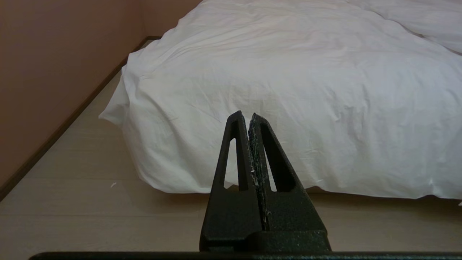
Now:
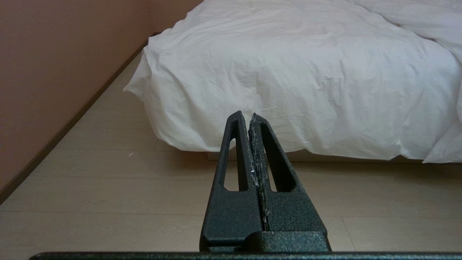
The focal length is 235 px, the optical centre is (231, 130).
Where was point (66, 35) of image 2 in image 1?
[40, 45]
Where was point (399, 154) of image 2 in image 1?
[430, 193]
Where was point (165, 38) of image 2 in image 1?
[148, 56]
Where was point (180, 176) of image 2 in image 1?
[170, 213]
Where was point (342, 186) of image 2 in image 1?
[358, 225]
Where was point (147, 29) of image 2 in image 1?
[140, 33]
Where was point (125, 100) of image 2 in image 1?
hidden
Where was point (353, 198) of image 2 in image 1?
[373, 242]
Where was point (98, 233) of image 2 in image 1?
out of view
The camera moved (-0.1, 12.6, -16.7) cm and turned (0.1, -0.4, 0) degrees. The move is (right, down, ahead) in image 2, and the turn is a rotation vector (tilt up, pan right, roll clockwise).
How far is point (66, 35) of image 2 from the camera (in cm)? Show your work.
In image 1: (40, 45)
Lens distortion: small
Corrected for the turn = (40, 45) rotated by (-0.1, 0.4, 0) degrees = (43, 46)
Parallax in x = 43 - 66 = -23 px
Pixels from centre = 43 - 231 = -188 px
Depth = (focal length * move right - pixels from centre * move ahead) / parallax = (235 * (-0.1) - (-188) * (-16.7)) / (-23) = (-23.5 - 3139.6) / (-23) = -3163.1 / (-23) = 137.5 cm
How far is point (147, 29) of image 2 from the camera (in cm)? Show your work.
In image 1: (140, 33)
Lens distortion: small
Corrected for the turn = (140, 33) rotated by (-0.1, 0.4, 0) degrees = (142, 34)
Parallax in x = 142 - 147 = -5 px, too small to triangulate
Depth by eye ~ 270.6 cm
